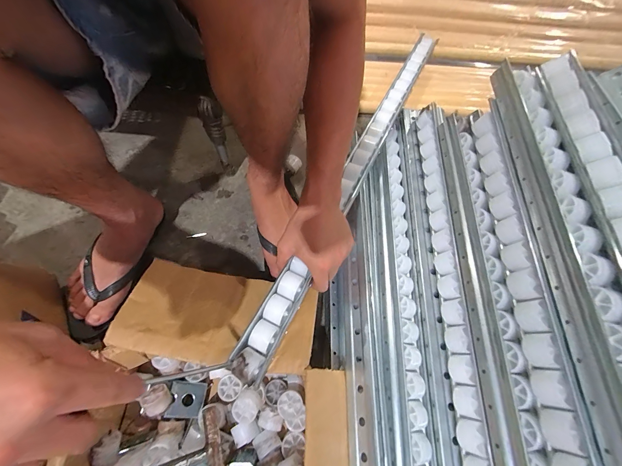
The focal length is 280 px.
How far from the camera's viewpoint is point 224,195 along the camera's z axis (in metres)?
0.575

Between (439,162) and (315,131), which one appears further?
(439,162)

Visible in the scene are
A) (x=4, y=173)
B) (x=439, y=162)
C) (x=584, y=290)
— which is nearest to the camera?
(x=4, y=173)

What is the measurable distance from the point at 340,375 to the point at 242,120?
0.352m

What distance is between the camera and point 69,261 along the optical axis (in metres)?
0.508

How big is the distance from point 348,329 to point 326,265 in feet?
0.398

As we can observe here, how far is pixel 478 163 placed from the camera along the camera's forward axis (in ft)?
1.390

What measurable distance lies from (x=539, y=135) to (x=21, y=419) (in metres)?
0.553

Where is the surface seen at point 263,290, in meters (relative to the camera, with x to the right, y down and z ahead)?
(-0.074, 0.089, 0.433)

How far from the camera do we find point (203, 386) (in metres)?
0.415

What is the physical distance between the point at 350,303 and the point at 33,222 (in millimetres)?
615

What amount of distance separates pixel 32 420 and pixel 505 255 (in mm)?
455

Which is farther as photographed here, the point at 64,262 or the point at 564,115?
the point at 64,262

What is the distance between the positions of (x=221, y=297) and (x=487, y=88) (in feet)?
2.539

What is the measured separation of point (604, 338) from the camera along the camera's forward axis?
26.7cm

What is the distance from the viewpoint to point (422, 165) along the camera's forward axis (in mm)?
509

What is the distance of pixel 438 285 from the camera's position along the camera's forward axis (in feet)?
1.370

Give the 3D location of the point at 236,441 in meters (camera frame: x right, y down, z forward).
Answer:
(-0.103, 0.287, 0.382)

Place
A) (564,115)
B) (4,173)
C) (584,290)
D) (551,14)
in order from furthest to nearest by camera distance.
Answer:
(551,14) → (564,115) → (584,290) → (4,173)

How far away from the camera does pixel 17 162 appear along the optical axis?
245 mm

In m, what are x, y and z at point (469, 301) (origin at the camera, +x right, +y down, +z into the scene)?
(0.212, 0.092, 0.372)

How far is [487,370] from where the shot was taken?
330 mm

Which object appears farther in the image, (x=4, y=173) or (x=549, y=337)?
(x=549, y=337)
